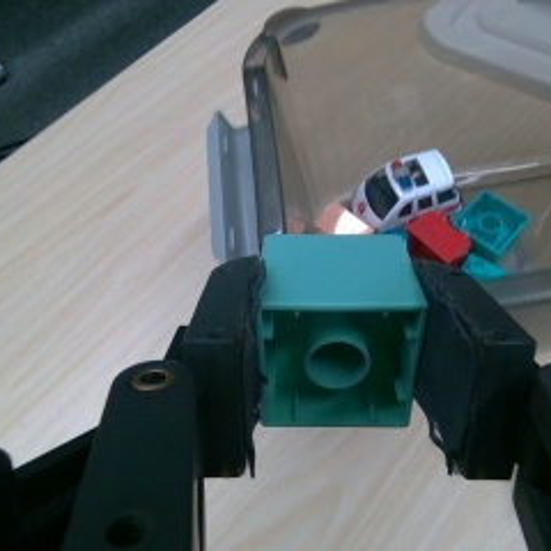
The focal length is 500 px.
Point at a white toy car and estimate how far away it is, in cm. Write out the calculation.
Position in the image: (409, 189)
Opposite edges: (352, 204), (452, 177)
Size in the image = √((452 − 352)² + (204 − 177)²) = 104 px
Physical size ≈ 6.1 cm
Distance from the camera = focal length × physical size / size in the image = 500 × 6.1 / 104 = 29.3 cm
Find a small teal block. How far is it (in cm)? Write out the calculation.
Position in the image: (494, 223)
Opposite edges: (471, 203), (511, 244)
Size in the image = √((511 − 471)² + (244 − 203)²) = 57 px
Physical size ≈ 3.3 cm
Distance from the camera = focal length × physical size / size in the image = 500 × 3.3 / 57 = 28.9 cm
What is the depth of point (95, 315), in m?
0.325
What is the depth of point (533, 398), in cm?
7.2
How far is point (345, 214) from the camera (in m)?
0.291
